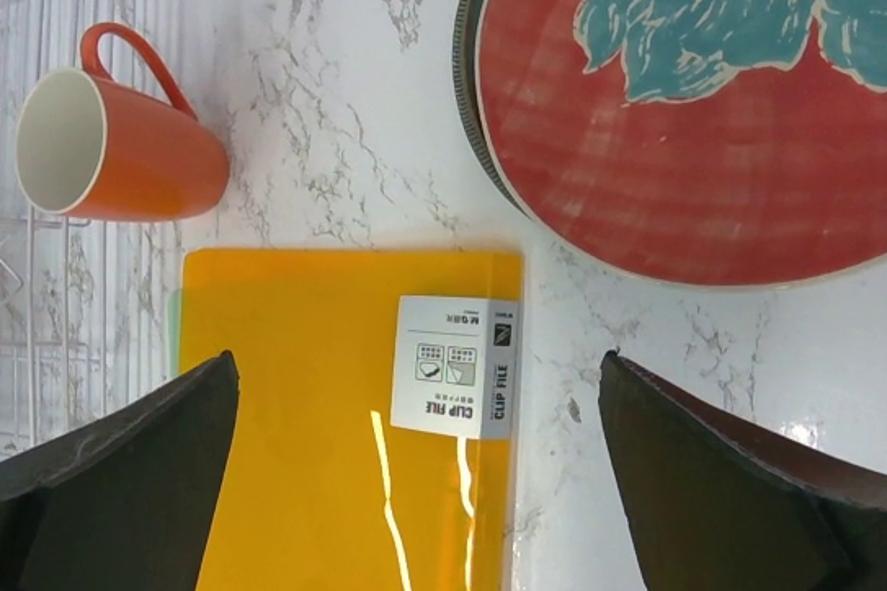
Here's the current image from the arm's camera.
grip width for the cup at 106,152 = 115 millimetres
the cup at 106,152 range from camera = 334 millimetres
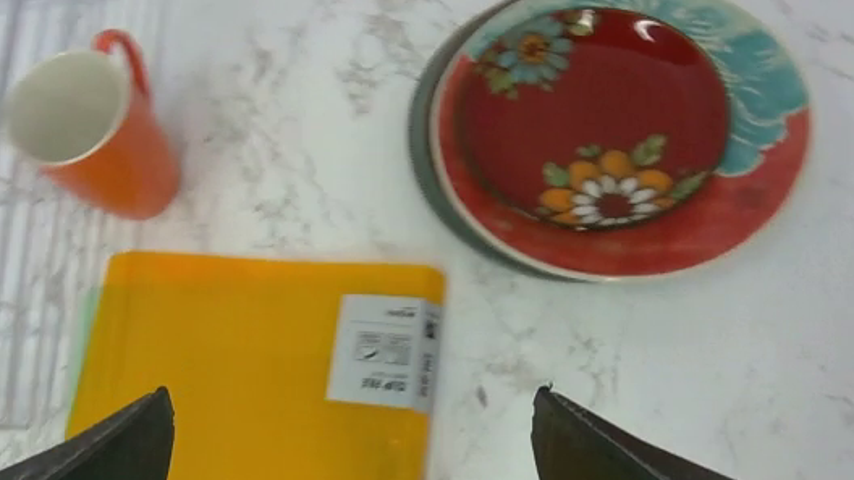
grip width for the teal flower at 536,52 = 49 millimetres
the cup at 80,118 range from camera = 425 millimetres
